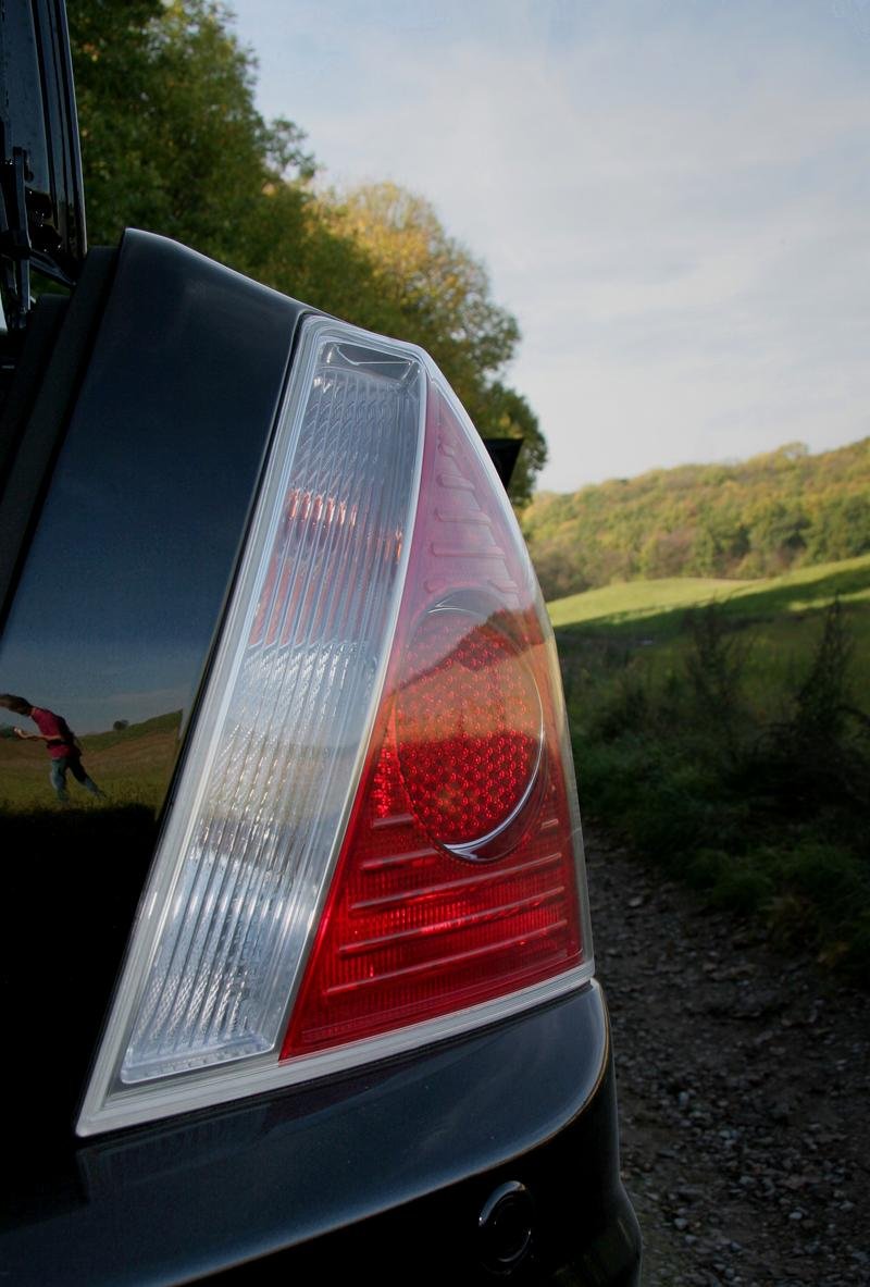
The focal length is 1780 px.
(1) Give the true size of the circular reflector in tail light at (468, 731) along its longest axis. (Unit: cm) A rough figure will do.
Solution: 14
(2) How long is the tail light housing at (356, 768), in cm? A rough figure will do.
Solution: 41
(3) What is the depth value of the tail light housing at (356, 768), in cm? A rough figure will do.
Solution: 98
